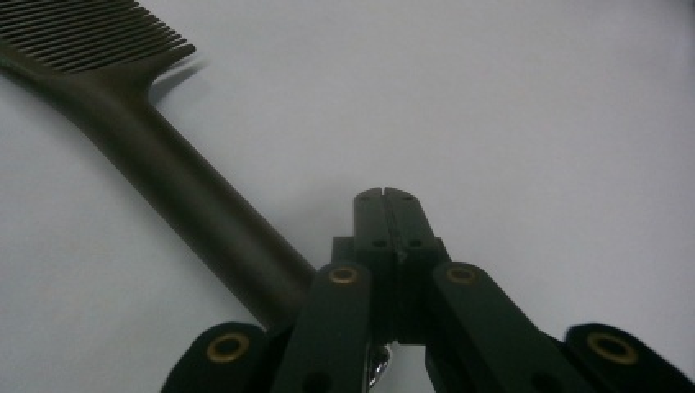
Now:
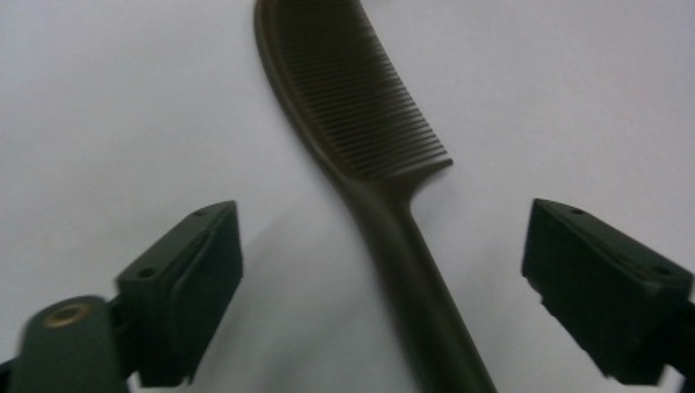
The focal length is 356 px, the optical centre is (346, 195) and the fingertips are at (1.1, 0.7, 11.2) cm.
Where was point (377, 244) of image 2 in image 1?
[109, 142]
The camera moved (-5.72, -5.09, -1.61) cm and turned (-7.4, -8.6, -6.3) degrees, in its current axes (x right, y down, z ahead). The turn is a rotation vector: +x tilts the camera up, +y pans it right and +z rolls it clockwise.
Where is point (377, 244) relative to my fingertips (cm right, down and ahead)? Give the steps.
In image 1: (109, 142)
Lens distortion: small
With the camera's turn undone = (109, 142) rotated by (7.4, 8.6, 6.3) degrees = (183, 78)
Shift in x = 183 − 377 = -194 px
Pixels from centre = 183 − 346 = -163 px
Depth = (focal length × move right − pixels from centre × move ahead) ÷ shift = (356 × (-5.72) − (-163) × (-1.61)) ÷ (-194) = (-2036.32 − 262.43) ÷ (-194) = -2298.75 ÷ (-194) = 11.8 cm
Right of the camera = (x − centre x) × depth ÷ focal length = (377 − 346) × 11.8 ÷ 356 = 1.0 cm
Down from the camera = (y − centre y) × depth ÷ focal length = (244 − 195) × 11.8 ÷ 356 = 1.6 cm
Offset = (right, down, depth) − fingertips = (1.0, 1.6, 11.8) − (1.1, 0.7, 11.2) = (-0.1, 0.9, 0.6) cm
Between the fingers? maybe
